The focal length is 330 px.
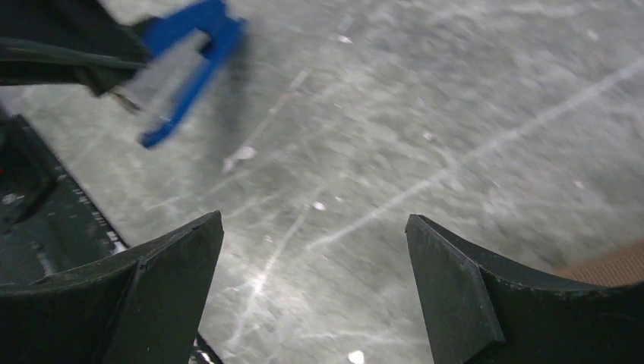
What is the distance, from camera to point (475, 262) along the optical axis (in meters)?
0.087

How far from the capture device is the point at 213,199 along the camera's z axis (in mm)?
274

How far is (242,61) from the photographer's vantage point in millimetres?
299

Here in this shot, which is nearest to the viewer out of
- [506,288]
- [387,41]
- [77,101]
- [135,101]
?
[506,288]

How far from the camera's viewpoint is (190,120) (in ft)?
0.982

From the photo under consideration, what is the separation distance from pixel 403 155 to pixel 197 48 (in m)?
0.171

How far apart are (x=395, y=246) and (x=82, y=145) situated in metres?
0.321

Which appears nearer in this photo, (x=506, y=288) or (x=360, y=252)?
(x=506, y=288)

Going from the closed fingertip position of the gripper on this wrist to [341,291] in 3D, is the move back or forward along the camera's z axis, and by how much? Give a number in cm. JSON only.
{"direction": "forward", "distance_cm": 8.1}

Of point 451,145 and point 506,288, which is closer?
point 506,288

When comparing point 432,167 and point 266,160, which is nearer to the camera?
point 432,167

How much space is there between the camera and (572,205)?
206mm

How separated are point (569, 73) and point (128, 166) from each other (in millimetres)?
367

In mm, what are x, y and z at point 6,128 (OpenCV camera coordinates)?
(-343, -56, 348)

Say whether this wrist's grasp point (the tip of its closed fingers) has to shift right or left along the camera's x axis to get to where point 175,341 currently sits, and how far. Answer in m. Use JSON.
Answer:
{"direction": "left", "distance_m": 0.043}

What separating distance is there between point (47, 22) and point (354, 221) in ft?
0.666

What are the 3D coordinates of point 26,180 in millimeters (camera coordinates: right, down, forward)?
(-299, 0, 322)

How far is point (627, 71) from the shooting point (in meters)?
0.215

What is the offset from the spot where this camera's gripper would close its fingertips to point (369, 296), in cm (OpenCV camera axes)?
(3.4, 6.1, 7.5)

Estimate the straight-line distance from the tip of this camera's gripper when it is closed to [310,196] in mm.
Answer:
104

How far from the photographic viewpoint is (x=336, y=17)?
284 mm

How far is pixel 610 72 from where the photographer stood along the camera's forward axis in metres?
0.218

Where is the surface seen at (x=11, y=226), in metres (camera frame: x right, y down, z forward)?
(-0.307, 0.044, 0.316)

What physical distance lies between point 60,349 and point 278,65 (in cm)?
26.3

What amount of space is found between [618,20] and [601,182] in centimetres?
11.7

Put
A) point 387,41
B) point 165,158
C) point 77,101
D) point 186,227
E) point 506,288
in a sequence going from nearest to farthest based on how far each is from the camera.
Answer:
point 506,288 → point 186,227 → point 387,41 → point 165,158 → point 77,101

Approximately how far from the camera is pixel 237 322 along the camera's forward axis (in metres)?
0.245
